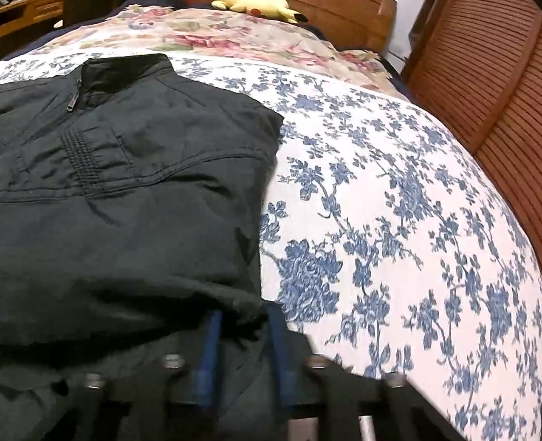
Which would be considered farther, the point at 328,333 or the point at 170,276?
the point at 328,333

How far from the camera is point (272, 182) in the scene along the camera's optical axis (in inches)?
7.74

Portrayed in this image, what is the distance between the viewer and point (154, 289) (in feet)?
0.32

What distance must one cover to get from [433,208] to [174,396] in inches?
10.71

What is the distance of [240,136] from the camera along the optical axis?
17.9cm

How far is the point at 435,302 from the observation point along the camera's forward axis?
0.16 m

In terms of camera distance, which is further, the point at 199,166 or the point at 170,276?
the point at 199,166

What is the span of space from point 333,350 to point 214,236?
87mm

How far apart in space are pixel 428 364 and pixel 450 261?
0.10 m

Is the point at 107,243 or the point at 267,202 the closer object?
the point at 107,243

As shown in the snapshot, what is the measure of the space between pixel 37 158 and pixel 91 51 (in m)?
0.38

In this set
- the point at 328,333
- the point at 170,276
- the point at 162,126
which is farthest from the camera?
the point at 162,126

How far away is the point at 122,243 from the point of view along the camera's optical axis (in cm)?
11.9

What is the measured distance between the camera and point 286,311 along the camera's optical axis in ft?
0.44

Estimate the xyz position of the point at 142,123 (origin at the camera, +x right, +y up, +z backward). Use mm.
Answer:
(-93, 74, -168)

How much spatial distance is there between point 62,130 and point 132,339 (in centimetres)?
18.5

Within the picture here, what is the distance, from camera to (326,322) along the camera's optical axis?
0.14 m

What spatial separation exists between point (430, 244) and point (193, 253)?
19.5 cm

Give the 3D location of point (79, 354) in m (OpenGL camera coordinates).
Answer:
(-0.086, -0.059, -0.083)

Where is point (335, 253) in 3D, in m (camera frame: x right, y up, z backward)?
(0.043, -0.021, -0.169)

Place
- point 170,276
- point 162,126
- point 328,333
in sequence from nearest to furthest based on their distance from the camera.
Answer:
point 170,276
point 328,333
point 162,126

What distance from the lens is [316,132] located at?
26.4 cm

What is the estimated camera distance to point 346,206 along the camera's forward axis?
0.662 feet
